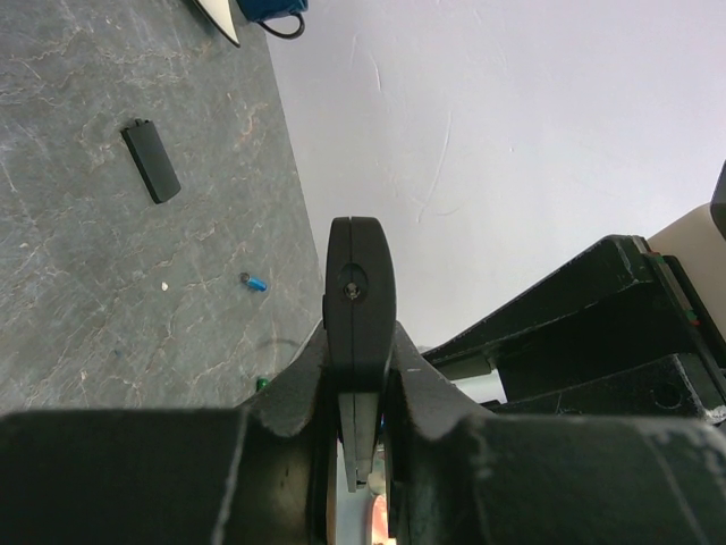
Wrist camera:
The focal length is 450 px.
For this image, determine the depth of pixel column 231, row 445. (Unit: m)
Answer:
0.040
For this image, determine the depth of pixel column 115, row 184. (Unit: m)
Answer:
0.291
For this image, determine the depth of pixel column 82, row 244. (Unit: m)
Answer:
0.254
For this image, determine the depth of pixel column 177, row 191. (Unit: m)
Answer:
0.355
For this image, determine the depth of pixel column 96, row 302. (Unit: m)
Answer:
0.257
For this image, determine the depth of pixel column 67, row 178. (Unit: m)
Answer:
0.251
